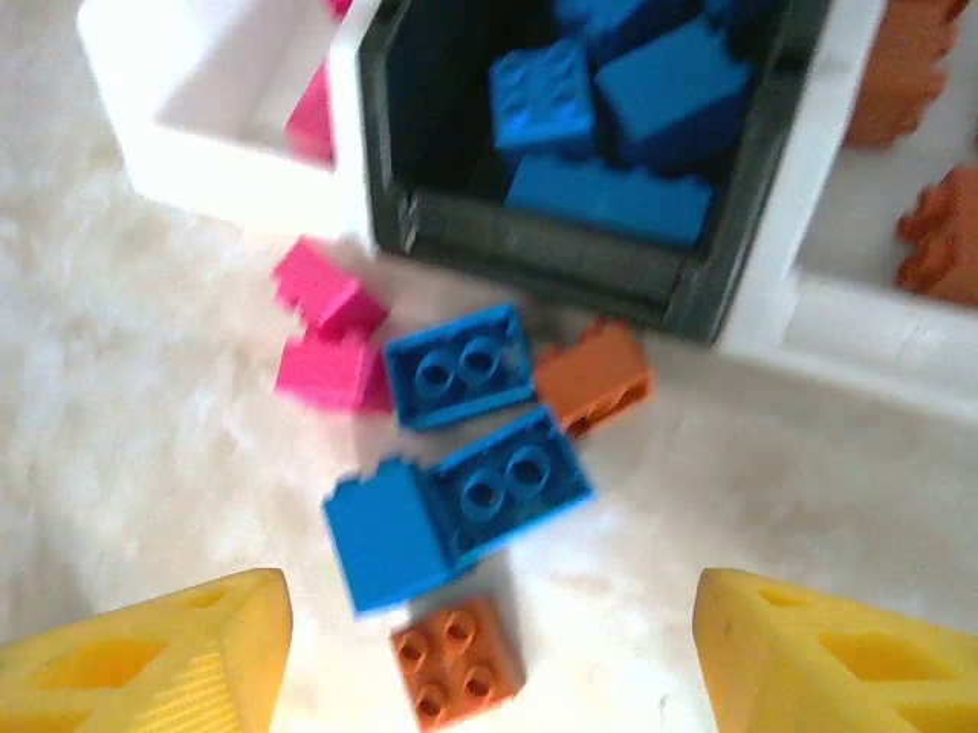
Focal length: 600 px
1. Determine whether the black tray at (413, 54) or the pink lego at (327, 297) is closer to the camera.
The black tray.
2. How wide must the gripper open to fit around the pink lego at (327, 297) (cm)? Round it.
2 cm.
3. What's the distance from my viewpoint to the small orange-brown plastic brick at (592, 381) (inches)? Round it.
7 in.
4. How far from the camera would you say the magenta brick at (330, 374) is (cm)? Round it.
20 cm.
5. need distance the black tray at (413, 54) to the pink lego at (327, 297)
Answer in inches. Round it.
3 in.
